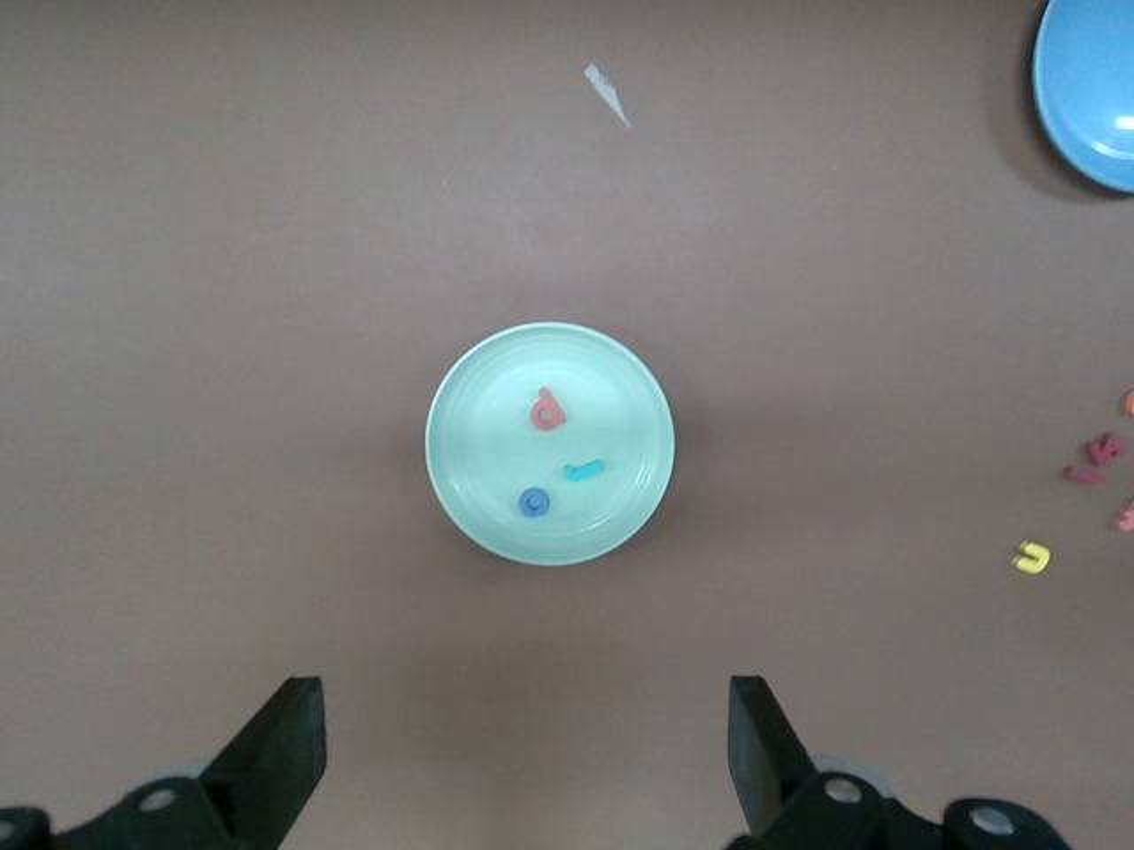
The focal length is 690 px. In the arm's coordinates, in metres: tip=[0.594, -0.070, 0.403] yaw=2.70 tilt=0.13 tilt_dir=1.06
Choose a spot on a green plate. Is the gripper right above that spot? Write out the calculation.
Green plate: at (550, 429)
Spot straight below the gripper: (563, 402)
Gap right in the image ≈ -0.012 m
Gap up in the image ≈ -0.022 m
Image right, in the arm's axes = (cos(yaw), sin(yaw)) = (cos(2.70), sin(2.70)) = (-0.904, 0.427)
Image up, in the arm's axes = (-sin(yaw), cos(yaw)) = (-0.427, -0.904)
Move = gap right · image right + gap up · image up = -0.012 · (-0.904, 0.427) + (-0.022) · (-0.427, -0.904) = (0.020, 0.015) m
Target = tip + move = (0.594, -0.070) + (0.020, 0.015) = (0.614, -0.055) m
Distance to move = √(0.020² + 0.015²) = 0.025 m
Lined up (within 0.02 m)? 0.025 ≥ 0.02, so no
